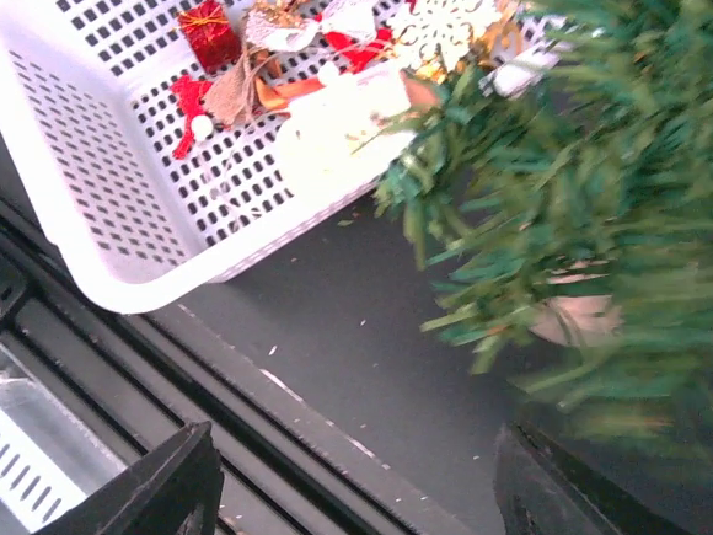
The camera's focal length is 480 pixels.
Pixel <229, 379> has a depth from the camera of thirty-two centimetres.
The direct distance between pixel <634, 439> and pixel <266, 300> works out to twenty-four centimetres.
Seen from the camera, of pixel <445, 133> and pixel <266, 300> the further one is pixel <266, 300>.
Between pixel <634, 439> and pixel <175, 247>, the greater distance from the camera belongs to pixel <175, 247>.
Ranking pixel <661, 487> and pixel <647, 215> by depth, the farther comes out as pixel <661, 487>.
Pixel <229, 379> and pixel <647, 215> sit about twenty-seven centimetres from each other.
